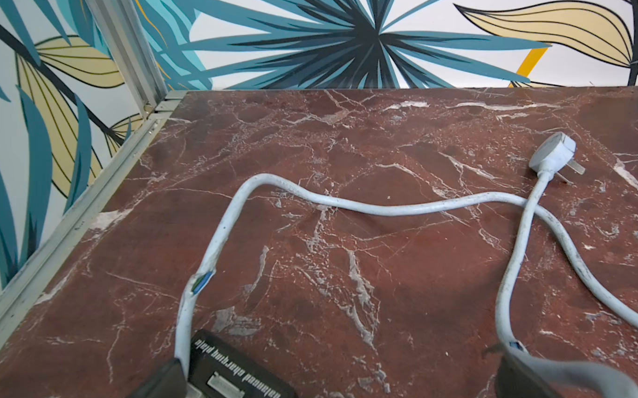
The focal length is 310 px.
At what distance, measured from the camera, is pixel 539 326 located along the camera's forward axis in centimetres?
18.6

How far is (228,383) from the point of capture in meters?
0.165

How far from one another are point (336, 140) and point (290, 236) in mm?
124

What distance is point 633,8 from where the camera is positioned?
1.127 ft

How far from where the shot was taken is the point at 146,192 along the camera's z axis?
29.5 cm

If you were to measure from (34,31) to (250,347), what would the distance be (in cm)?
35.2

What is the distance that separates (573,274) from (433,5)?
0.312 m

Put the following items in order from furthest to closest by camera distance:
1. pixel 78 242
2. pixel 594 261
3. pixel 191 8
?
pixel 191 8, pixel 78 242, pixel 594 261

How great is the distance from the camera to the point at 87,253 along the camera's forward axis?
25.2cm

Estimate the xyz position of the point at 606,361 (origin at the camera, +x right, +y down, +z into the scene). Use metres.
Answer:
(0.165, 0.087, 0.170)

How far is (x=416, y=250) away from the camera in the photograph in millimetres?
231

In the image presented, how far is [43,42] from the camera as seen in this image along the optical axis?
12.79 inches

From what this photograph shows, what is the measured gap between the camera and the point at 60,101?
34.5cm

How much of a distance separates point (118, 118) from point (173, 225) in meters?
0.244

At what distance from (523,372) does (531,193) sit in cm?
22.6

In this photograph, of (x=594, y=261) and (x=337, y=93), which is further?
(x=337, y=93)

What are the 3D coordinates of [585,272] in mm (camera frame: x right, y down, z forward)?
(183, 47, 203)

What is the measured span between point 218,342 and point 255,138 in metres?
0.209

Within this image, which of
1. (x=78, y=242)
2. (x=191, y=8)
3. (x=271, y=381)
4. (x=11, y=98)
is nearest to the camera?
(x=271, y=381)

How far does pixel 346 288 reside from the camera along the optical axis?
215 millimetres

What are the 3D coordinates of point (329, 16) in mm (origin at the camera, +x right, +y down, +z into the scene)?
(14, -212, 382)

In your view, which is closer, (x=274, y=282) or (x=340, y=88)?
(x=274, y=282)

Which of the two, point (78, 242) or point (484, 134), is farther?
point (484, 134)
